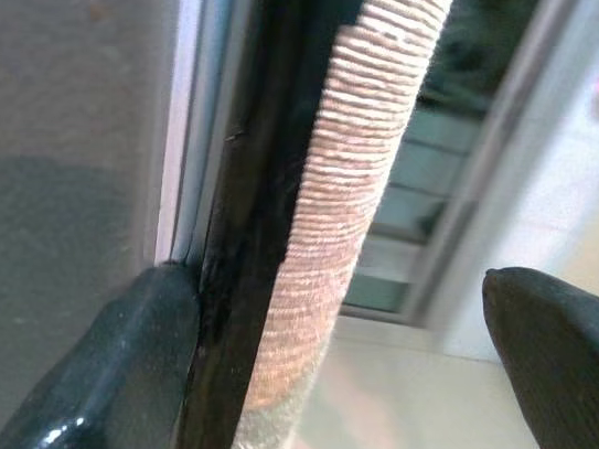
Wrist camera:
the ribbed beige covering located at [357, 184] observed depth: 3.5 inches
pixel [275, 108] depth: 2.9 inches
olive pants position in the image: not in the image
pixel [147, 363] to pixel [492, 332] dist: 2.8 inches
